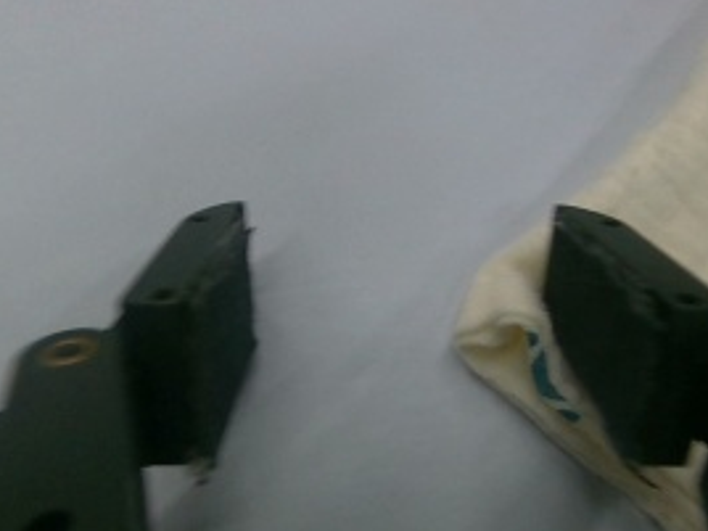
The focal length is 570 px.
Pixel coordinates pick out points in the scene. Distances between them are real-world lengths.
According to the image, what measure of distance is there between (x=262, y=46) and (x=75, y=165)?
2.08 inches

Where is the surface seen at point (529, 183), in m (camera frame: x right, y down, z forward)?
(0.039, -0.018, 0.125)

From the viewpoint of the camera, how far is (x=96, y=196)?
0.119 m

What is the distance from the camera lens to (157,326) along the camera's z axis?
2.77 inches

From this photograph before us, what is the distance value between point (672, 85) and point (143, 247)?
132mm

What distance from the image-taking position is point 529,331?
3.65 inches

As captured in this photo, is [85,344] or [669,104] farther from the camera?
[669,104]

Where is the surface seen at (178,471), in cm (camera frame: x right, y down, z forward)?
(-2.9, 3.5, 9.6)

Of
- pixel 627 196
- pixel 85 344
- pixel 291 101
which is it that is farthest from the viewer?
pixel 291 101

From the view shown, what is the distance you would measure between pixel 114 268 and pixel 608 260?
88 millimetres

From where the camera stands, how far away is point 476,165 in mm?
127

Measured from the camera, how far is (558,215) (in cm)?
9.4

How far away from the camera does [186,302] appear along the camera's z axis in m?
0.070

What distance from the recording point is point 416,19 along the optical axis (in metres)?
0.147

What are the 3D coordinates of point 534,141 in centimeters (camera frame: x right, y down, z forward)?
(4.1, -2.8, 13.0)

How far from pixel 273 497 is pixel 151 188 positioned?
67 mm

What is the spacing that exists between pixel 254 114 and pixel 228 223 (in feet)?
0.165

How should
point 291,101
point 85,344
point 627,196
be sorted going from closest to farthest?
point 85,344 < point 627,196 < point 291,101

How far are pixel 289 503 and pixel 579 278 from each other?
0.190 feet

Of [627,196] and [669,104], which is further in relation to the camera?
[669,104]

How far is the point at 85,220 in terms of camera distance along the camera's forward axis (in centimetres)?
11.6

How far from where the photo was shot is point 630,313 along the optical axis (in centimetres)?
7.3

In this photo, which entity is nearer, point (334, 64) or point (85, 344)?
point (85, 344)
